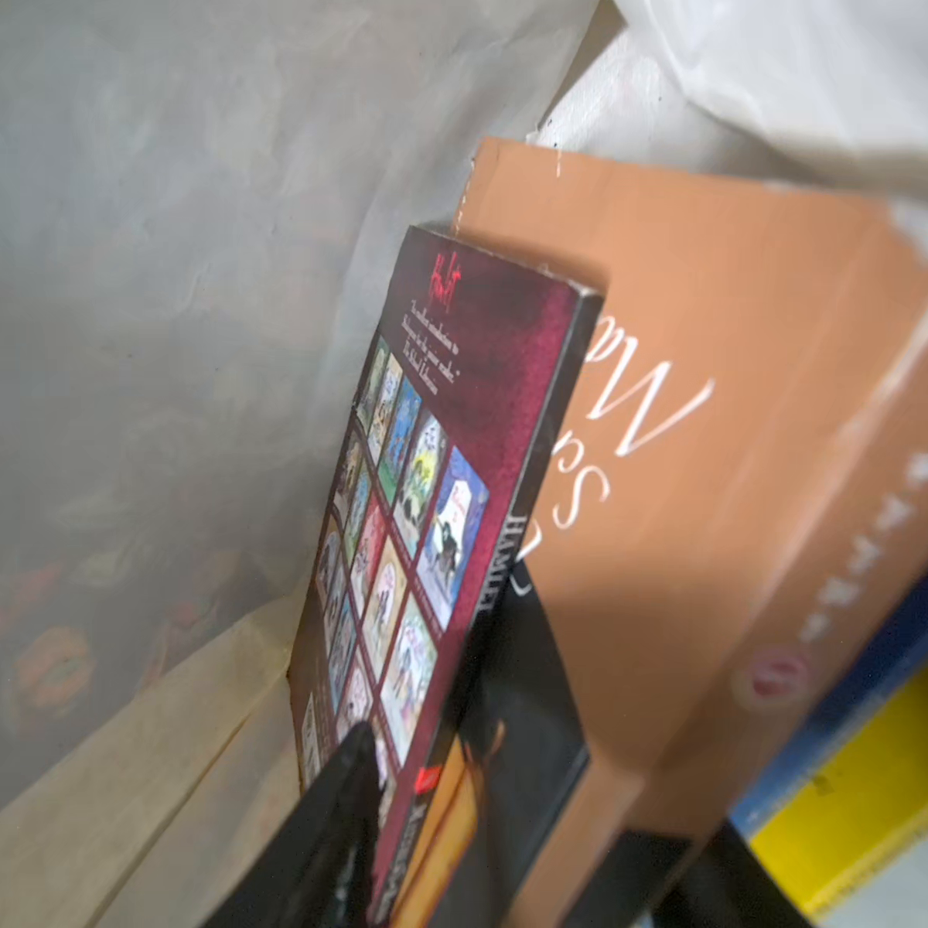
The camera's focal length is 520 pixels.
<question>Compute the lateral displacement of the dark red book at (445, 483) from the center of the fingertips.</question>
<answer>left: 0.009 meters</answer>
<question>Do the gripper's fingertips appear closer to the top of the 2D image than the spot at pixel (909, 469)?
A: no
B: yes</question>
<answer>A: no</answer>
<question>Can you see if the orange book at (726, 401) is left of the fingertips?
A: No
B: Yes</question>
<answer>A: No</answer>
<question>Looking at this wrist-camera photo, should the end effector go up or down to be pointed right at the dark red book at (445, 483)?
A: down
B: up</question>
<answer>B: up</answer>
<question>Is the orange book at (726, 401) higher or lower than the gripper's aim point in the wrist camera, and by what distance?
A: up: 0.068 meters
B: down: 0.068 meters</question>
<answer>A: up: 0.068 meters</answer>
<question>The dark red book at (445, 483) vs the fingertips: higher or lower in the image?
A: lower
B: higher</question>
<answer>B: higher</answer>
